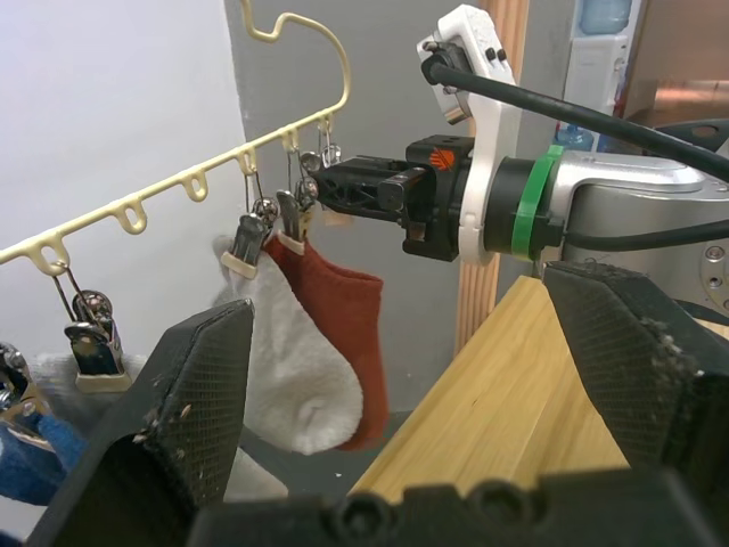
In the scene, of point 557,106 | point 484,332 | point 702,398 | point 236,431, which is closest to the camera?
point 702,398

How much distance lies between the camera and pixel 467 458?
0.354m

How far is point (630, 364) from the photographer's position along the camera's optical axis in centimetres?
7.3

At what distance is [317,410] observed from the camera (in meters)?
0.267

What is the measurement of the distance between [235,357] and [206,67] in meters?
0.869

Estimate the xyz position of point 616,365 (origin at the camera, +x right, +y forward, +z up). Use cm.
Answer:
(4.3, 7.7, -1.6)

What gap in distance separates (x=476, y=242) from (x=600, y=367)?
0.120 meters

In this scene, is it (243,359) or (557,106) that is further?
(557,106)

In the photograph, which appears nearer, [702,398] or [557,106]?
[702,398]

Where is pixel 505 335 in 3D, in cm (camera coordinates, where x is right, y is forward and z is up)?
(15.5, 49.9, -6.8)

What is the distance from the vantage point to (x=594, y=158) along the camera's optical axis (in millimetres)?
186

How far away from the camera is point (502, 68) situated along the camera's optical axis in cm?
19.4

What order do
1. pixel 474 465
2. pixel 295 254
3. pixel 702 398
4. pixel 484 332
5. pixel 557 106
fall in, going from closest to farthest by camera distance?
pixel 702 398, pixel 557 106, pixel 295 254, pixel 474 465, pixel 484 332

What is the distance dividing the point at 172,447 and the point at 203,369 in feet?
0.050

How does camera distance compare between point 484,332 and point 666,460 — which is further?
point 484,332

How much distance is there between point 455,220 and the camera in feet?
0.674

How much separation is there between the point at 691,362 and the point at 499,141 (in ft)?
0.482

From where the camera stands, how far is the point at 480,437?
0.374 meters

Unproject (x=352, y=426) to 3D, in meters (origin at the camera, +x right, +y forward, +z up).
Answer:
(-0.008, 0.273, -0.093)

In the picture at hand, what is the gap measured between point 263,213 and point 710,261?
0.623 ft

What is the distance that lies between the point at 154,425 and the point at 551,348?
47.7cm

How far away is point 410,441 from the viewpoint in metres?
0.370

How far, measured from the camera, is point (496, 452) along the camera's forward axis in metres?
0.359
